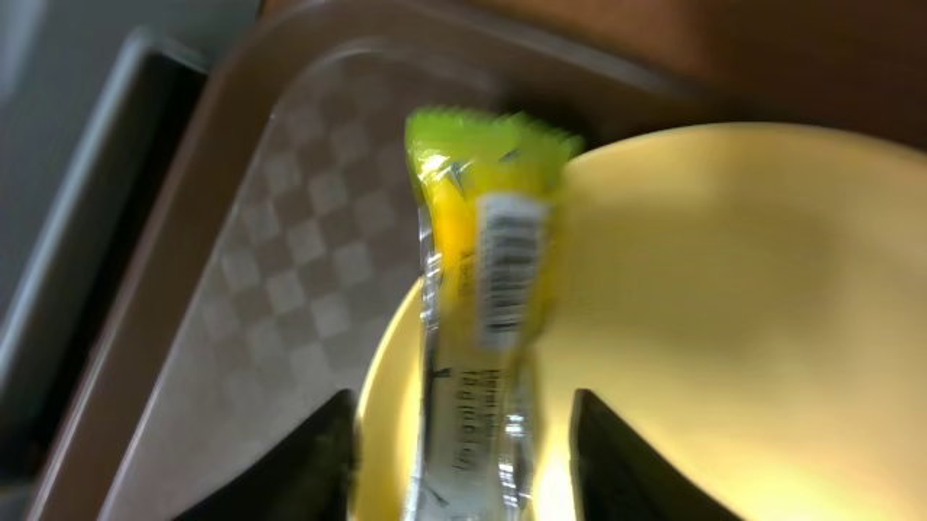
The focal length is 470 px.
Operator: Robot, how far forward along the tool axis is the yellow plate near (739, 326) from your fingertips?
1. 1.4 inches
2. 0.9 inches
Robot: 1.
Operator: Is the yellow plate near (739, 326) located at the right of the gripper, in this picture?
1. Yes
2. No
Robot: 1.
